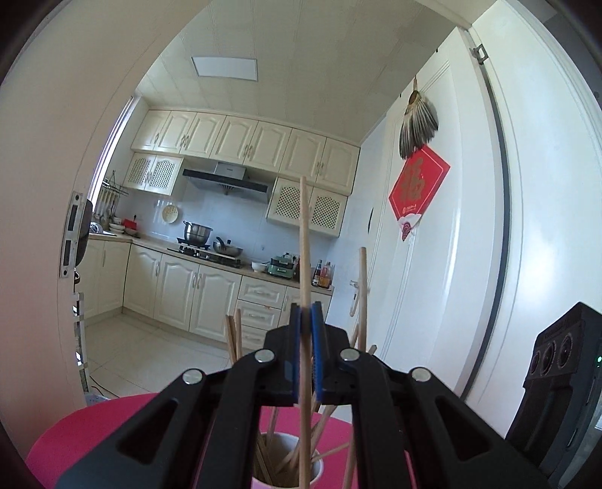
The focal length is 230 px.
Question: distance from camera to point (282, 134)? Give it in m.
Answer: 2.01

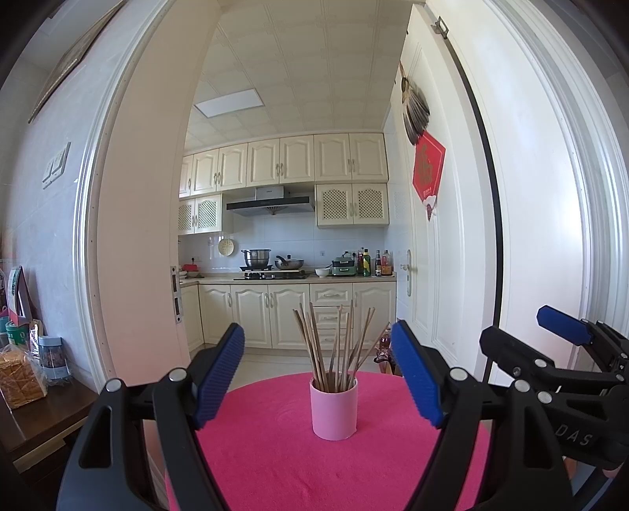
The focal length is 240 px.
Question: distance from camera to point (208, 220)? Give it in m.
Answer: 2.42

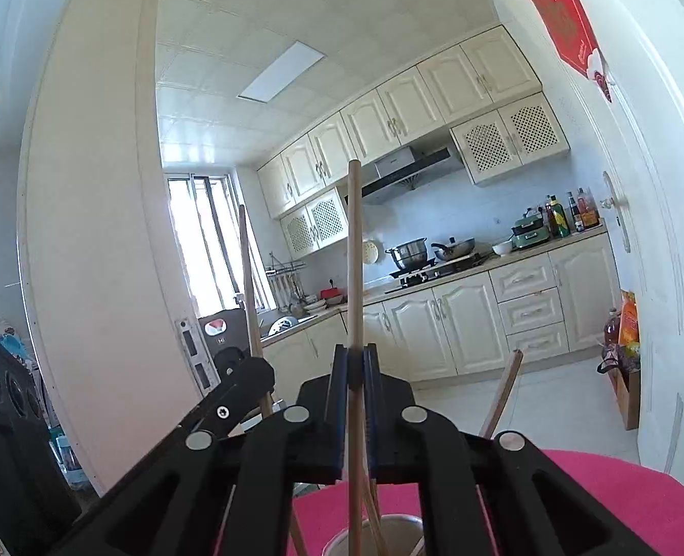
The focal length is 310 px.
Question: distance from camera to point (127, 277)? Give it in m.
Answer: 0.39

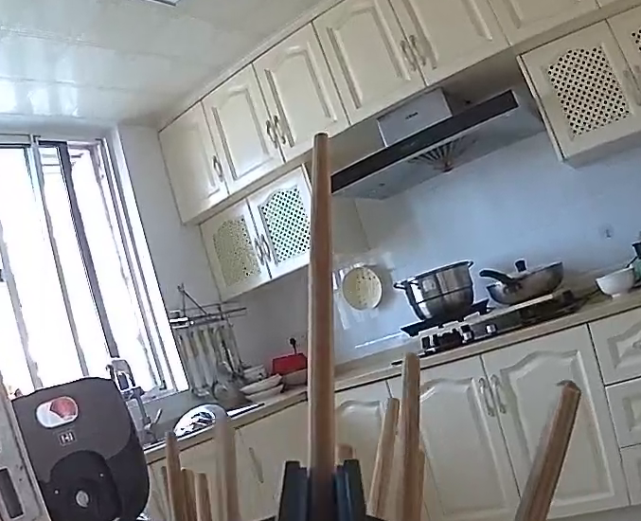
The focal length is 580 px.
Question: distance from camera to point (62, 325)? Give it in m.
Answer: 2.31

